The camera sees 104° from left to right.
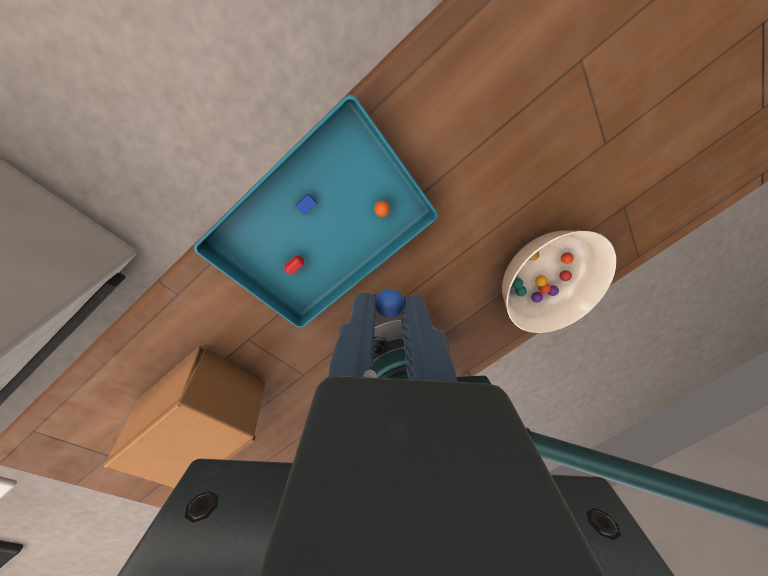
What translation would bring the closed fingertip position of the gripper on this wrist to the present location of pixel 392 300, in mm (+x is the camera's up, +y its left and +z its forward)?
(5, -2, -14)

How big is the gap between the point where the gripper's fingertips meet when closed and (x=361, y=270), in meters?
0.208

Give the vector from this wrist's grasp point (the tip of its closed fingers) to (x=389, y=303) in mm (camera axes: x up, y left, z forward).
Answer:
(3, 0, -15)

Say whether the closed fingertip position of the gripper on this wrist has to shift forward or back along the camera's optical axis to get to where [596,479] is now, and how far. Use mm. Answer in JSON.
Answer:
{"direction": "back", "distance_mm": 110}

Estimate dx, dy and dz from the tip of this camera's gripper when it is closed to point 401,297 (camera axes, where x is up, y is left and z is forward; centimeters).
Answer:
(0.6, -0.6, -1.1)

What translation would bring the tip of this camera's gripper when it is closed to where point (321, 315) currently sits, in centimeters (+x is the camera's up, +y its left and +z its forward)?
(-2.6, 8.7, 23.9)

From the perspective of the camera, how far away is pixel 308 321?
0.376 meters

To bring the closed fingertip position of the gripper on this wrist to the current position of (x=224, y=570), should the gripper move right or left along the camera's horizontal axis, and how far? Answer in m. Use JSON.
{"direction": "left", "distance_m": 0.025}

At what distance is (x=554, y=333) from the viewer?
1.725 m

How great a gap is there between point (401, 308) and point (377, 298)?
0.014 meters

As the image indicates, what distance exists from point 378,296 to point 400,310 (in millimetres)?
14

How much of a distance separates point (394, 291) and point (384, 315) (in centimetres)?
1.4

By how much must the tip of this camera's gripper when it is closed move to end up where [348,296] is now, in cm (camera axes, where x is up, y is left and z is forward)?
(0.0, 5.0, 23.1)

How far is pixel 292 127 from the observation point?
39.15 inches

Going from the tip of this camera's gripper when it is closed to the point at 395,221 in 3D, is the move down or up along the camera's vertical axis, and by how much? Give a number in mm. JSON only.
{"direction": "up", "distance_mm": 90}

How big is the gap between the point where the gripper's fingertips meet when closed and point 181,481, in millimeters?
124

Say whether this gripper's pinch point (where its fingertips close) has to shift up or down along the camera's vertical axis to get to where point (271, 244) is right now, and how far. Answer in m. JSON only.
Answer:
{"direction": "up", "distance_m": 0.061}

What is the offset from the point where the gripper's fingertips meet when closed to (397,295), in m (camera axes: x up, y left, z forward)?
(0.007, -0.004, -0.012)

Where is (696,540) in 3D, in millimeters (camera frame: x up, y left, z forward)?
(-2085, -2580, 2482)

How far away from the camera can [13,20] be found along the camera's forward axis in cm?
77.0
